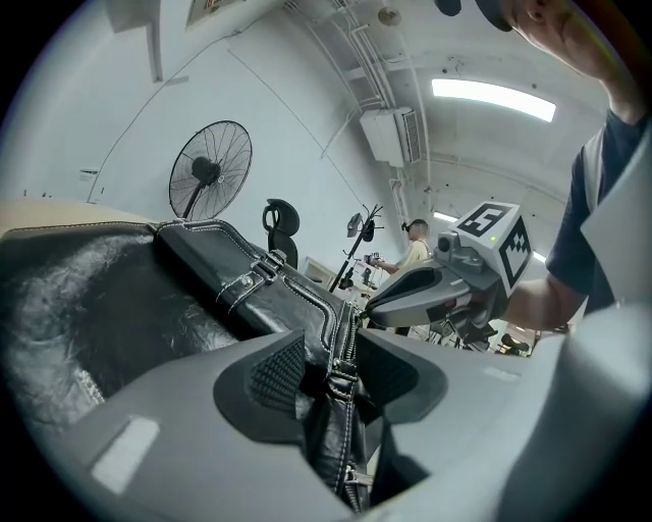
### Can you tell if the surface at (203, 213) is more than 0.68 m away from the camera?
yes

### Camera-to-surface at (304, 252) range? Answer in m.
2.30 m

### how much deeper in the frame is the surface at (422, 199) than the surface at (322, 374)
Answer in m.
3.11 m

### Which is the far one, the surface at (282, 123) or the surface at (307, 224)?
the surface at (307, 224)

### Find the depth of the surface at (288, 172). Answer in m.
1.63 m

